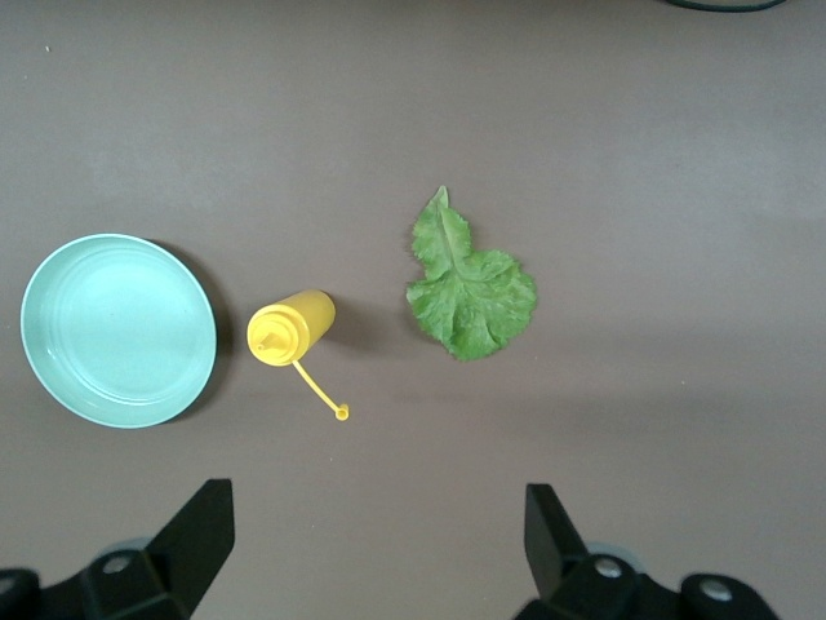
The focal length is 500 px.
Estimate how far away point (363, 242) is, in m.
0.503
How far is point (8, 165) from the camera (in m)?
0.499
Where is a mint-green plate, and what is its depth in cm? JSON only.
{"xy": [118, 330], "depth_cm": 51.6}
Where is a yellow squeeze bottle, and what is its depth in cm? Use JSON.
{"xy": [291, 328], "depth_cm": 36.7}
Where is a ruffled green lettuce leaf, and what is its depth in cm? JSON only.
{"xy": [467, 288], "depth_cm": 49.8}
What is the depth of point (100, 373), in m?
0.522
